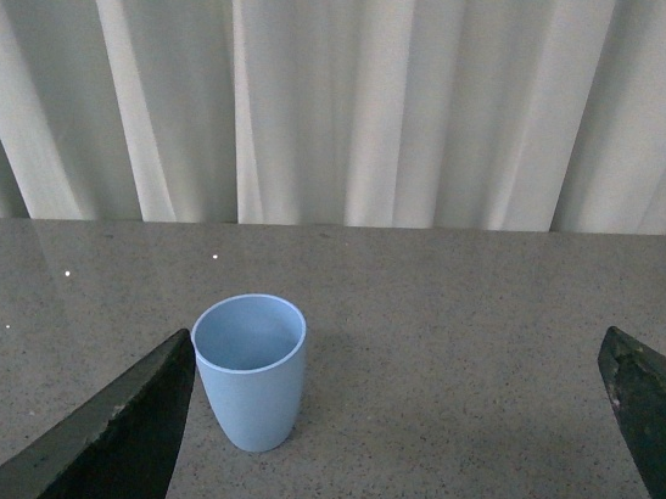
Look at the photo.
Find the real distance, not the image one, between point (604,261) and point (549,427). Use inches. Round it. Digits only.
12
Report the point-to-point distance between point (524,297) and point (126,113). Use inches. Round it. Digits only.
20
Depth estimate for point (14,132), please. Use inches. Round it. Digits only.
24
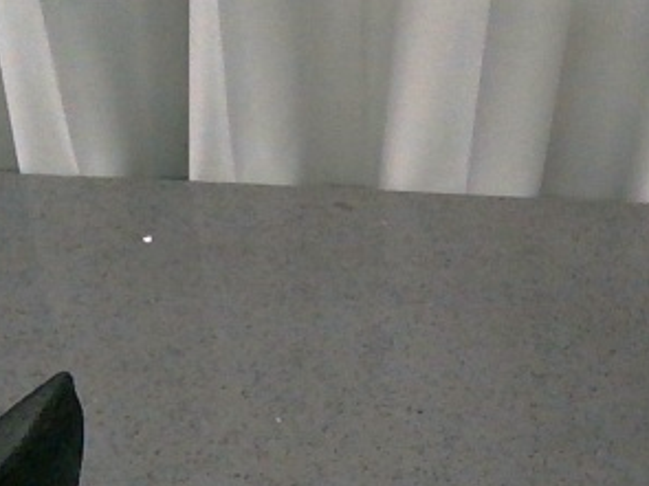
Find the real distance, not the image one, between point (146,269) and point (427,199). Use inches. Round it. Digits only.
9
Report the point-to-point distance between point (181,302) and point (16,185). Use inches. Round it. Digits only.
8
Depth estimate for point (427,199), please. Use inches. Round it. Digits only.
27
